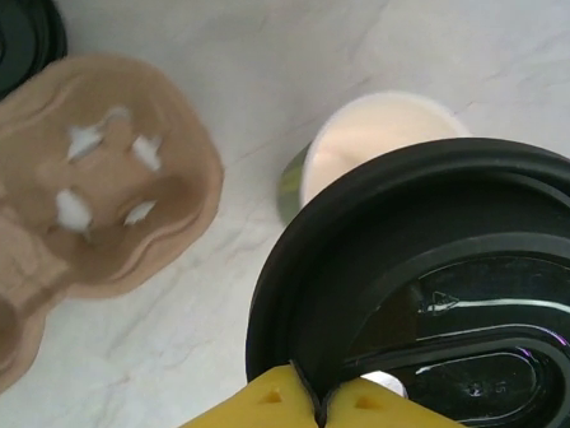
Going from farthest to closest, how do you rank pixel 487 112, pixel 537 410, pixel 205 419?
pixel 487 112
pixel 537 410
pixel 205 419

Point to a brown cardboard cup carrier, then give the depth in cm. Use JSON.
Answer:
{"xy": [60, 201], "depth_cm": 28.5}

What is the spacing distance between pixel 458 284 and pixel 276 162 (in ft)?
0.773

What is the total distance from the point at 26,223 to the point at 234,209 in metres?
0.112

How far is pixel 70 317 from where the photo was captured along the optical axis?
28.7 centimetres

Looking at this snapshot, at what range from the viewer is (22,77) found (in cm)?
26.6

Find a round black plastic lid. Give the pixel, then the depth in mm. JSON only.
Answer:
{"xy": [480, 303], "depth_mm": 87}

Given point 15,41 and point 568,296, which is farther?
point 15,41

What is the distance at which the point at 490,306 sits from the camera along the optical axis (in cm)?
8.8

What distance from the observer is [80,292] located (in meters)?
0.246

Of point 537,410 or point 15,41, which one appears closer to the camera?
point 537,410

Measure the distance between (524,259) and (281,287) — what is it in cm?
4.4

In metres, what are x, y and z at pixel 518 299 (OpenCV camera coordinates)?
(0.042, 0.016, 0.087)

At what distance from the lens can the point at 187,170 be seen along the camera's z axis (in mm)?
271

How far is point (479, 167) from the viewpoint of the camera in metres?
0.086

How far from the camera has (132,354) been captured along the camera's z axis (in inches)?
11.60

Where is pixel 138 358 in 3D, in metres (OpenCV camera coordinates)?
(-0.085, 0.084, 0.295)

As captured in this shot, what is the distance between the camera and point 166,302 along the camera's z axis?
0.981 ft

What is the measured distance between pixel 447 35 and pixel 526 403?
299mm
